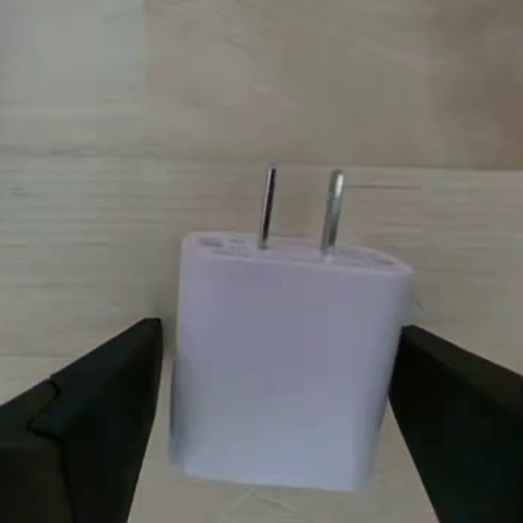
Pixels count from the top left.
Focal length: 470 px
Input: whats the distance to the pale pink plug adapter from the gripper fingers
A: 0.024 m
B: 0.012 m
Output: A
